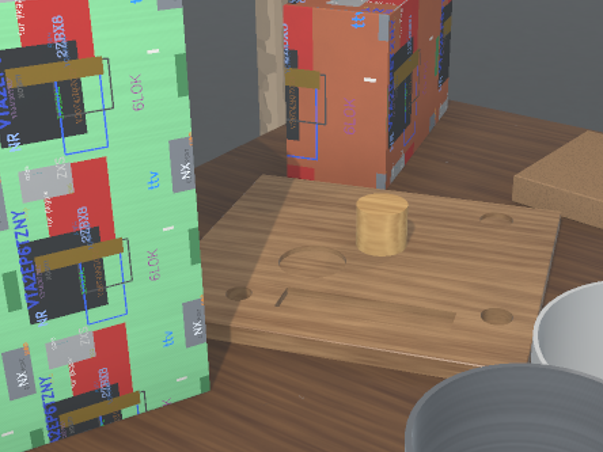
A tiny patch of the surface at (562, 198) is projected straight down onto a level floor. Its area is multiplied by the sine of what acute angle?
1 degree.
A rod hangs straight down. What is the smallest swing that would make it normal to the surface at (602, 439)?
88 degrees.
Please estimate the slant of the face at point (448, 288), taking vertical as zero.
90 degrees.
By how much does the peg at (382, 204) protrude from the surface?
1 in.
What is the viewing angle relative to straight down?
63 degrees.
